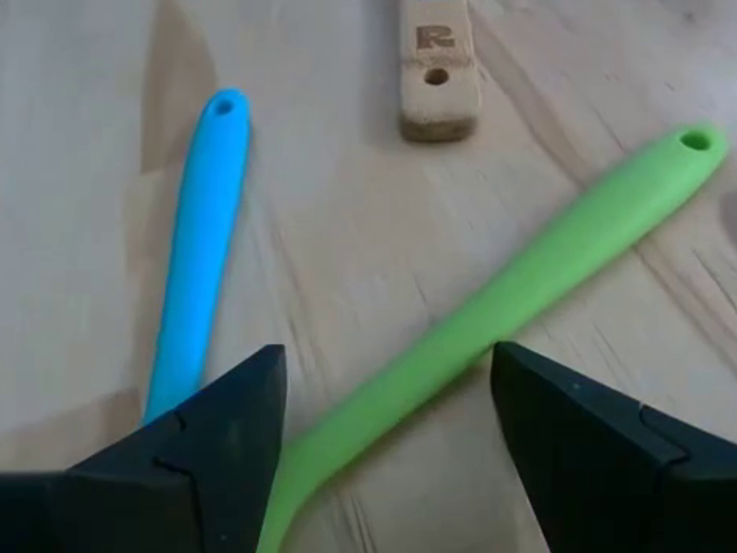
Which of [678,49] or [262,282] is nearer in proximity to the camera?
[262,282]

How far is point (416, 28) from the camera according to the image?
14.8cm

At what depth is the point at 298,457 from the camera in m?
0.099

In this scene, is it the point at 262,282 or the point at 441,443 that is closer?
the point at 441,443

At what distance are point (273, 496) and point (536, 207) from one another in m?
0.090

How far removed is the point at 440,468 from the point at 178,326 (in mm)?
65

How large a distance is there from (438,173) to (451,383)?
0.185 feet

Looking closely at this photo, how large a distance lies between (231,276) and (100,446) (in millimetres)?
49

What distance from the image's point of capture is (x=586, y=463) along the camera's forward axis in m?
0.074

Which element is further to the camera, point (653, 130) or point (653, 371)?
point (653, 130)

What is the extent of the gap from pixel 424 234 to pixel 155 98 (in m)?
0.100

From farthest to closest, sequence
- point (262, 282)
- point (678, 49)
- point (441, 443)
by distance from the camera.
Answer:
1. point (678, 49)
2. point (262, 282)
3. point (441, 443)

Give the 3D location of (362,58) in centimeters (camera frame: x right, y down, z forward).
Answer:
(-0.2, -6.8, 15.8)

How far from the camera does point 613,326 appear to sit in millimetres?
112

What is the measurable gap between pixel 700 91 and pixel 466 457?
0.117m

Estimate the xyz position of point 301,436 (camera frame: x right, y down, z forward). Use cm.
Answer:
(-1.4, 3.3, 10.2)

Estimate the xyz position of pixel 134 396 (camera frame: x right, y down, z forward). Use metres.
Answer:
(-0.054, 0.028, 0.115)

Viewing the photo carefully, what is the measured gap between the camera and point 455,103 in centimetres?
13.6

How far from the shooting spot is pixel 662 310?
11.2cm

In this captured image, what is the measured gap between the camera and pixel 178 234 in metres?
0.125

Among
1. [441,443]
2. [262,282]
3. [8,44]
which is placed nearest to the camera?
[441,443]

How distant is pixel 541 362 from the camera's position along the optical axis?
95 mm

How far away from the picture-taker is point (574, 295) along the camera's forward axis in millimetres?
116
